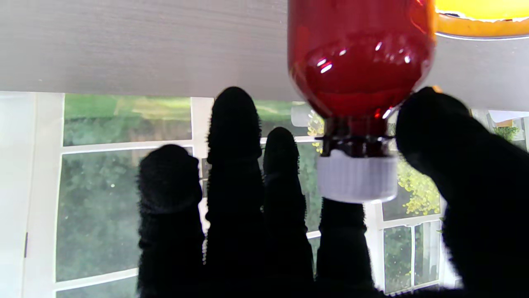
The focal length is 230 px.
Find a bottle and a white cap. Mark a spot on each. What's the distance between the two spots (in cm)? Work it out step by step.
Bottle: pixel (362, 42), depth ≈ 7.7 cm
White cap: pixel (357, 180), depth ≈ 8.2 cm
Difference in the image plane ≈ 4.8 cm
Depth difference = 8.2 − 7.7 = 0.5 cm
Total distance = √(difference in the image plane² + depth difference²) = √(4.8² + 0.5²) = 4.8 cm
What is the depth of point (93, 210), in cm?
36.9
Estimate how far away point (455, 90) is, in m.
0.462
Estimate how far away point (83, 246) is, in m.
0.362
